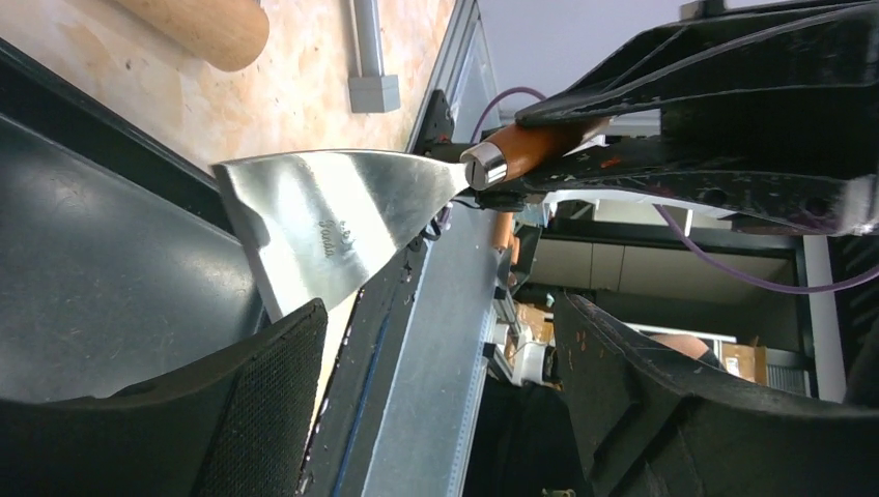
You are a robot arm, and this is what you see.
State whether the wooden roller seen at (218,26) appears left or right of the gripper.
left
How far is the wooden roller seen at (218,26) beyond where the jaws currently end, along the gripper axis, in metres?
0.131
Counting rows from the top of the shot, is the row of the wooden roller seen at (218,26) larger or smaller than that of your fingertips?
smaller
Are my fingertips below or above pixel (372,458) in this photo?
above
